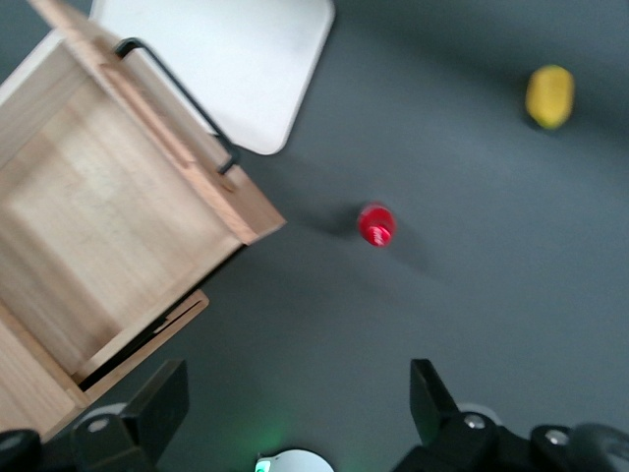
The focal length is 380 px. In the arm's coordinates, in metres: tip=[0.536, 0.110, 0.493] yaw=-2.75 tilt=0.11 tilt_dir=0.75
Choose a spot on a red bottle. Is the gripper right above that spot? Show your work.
Red bottle: pixel (376, 221)
Where the gripper would land: (346, 217)
Error right in the picture ≈ 0.046 m
Error up in the picture ≈ 0.015 m
Picture right, in the arm's axes = (cos(yaw), sin(yaw)) = (cos(-2.75), sin(-2.75)) = (-0.924, -0.382)
Picture up, in the arm's axes = (-sin(yaw), cos(yaw)) = (0.382, -0.924)
Move = error right * picture right + error up * picture up = 0.046 * (-0.924, -0.382) + 0.015 * (0.382, -0.924) = (-0.037, -0.031) m
Target = tip + move = (0.536, 0.110) + (-0.037, -0.031) = (0.499, 0.079) m
Length of the move = sqrt((-0.037)^2 + (-0.031)^2) = 0.048 m
Lined up (within 0.02 m)? 0.048 >= 0.02, so no
